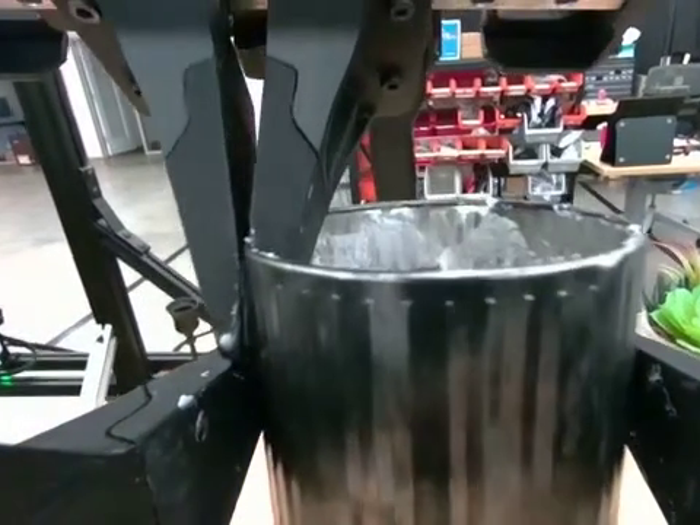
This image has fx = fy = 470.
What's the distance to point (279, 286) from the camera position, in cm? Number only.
7.2
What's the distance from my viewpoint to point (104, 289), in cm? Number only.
59.1
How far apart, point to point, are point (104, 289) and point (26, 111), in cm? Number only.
20.8
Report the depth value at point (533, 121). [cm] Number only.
196.2
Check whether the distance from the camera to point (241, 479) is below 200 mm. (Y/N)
Y
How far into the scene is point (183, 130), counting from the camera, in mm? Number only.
88
